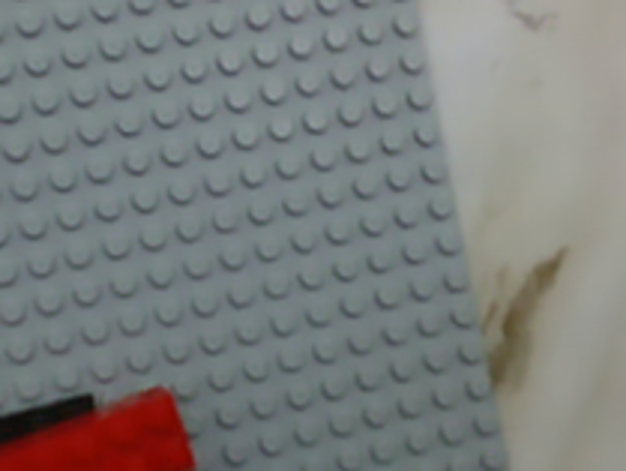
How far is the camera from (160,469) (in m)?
0.267

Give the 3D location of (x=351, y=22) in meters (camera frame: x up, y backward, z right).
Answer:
(0.046, -0.292, 0.008)

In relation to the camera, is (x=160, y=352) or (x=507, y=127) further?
(x=507, y=127)

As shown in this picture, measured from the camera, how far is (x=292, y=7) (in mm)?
288

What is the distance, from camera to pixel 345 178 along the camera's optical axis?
0.962 feet

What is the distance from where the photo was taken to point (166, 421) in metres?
0.267

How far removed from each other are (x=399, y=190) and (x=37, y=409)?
0.297 ft

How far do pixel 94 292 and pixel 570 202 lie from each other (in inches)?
4.36

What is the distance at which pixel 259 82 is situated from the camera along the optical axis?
28.5 cm

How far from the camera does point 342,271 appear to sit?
0.965 feet

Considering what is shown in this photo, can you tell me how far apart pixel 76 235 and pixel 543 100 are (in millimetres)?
110

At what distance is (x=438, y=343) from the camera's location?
11.94 inches

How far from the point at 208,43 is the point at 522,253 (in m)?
0.086

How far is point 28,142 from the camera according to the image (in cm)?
26.7

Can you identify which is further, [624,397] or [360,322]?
[624,397]

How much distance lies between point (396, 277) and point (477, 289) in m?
0.020

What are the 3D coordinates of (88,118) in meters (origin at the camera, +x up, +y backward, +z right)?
(0.024, -0.271, -0.045)

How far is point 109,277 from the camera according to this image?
0.275 metres

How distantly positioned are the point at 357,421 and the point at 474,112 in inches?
2.84

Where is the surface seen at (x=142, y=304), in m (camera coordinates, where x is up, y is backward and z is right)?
(-0.014, -0.278, -0.035)
